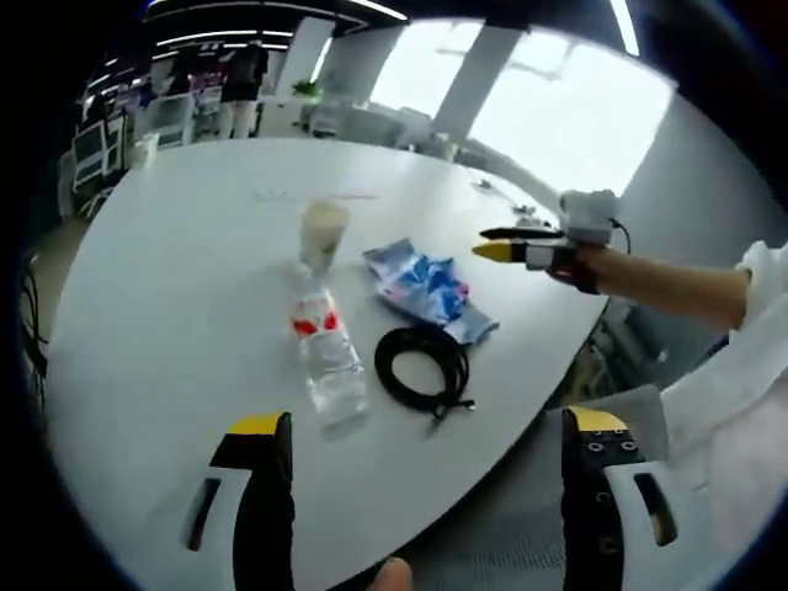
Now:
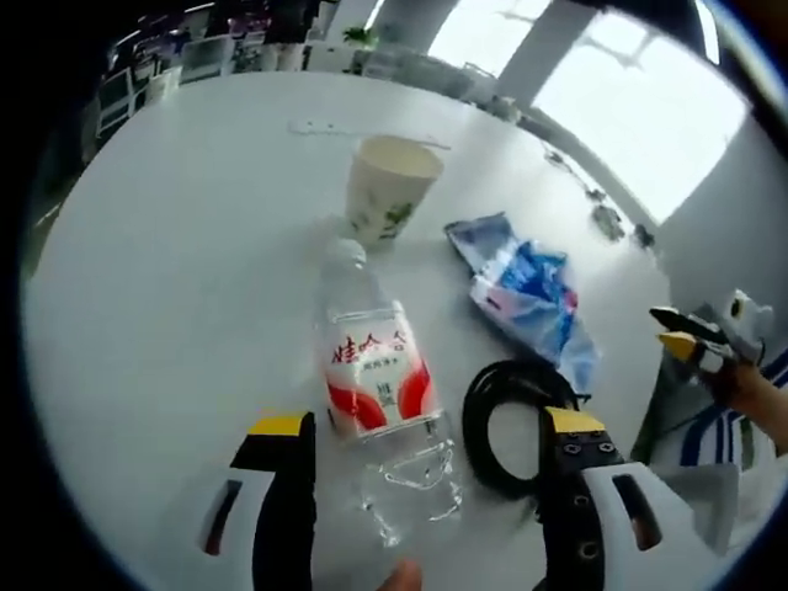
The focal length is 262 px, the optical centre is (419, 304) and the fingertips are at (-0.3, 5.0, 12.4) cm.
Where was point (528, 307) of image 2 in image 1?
[415, 292]
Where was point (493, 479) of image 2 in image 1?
[402, 397]
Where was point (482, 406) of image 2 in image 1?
[387, 351]
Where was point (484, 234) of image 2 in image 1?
[392, 254]
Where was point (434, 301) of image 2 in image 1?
[357, 298]
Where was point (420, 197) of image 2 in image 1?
[339, 238]
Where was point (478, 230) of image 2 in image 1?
[387, 253]
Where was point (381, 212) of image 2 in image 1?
[318, 249]
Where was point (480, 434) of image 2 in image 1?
[387, 367]
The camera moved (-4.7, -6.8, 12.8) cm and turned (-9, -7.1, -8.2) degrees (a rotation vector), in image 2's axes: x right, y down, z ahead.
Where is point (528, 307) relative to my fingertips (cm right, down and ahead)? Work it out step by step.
Match in image 1: (415, 292)
Lens distortion: too large to triangulate
Estimated depth ≈ 18.8 cm
Right of the camera ≈ 8.3 cm
Down from the camera ≈ 0.2 cm
From the fingertips = (right, down, depth) - fingertips = (8.3, 0.2, 18.8) - (-0.3, 5.0, 12.4) = (8.6, -4.8, 6.4) cm
If I closed now, would that point be between the fingertips? no
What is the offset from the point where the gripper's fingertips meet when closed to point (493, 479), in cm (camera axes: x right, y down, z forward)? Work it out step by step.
Match in image 1: (402, 397)
Lens distortion: too large to triangulate
Estimated depth ≈ 14.1 cm
Right of the camera ≈ 4.9 cm
Down from the camera ≈ 11.7 cm
From the fingertips = (right, down, depth) - fingertips = (4.9, 11.7, 14.1) - (-0.3, 5.0, 12.4) = (5.2, 6.7, 1.7) cm
If I closed now, would that point be between the fingertips? no
